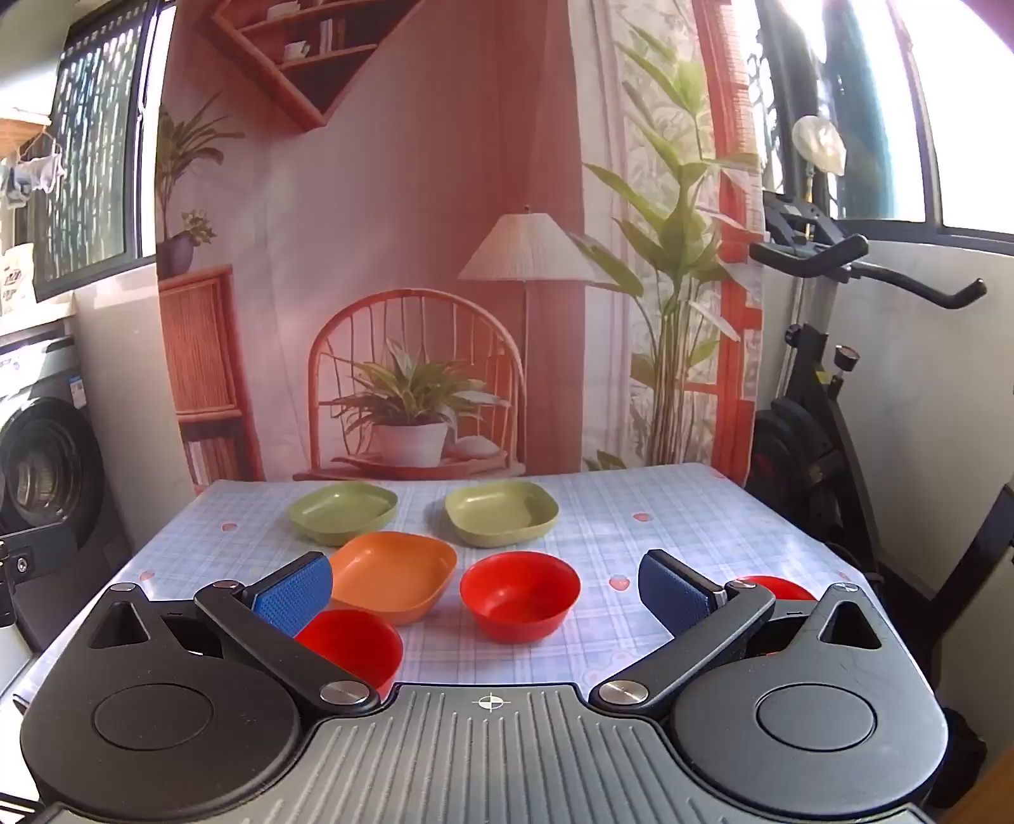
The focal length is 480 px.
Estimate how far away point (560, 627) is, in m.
0.455
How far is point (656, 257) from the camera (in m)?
0.794
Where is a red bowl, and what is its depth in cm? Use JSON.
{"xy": [519, 596], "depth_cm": 49.6}
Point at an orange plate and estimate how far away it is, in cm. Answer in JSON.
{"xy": [392, 576], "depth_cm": 54.1}
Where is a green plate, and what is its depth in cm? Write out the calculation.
Location: (498, 513)
Edge pixels: (452, 522), (556, 503)
Size in the image = sqrt((556 - 452)^2 + (522 - 503)^2) = 106 px
Actual size: about 14.8 cm
Depth = focal length * actual size / size in the image = 480 * 14.8 / 106 = 67.0 cm
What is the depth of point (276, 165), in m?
0.710
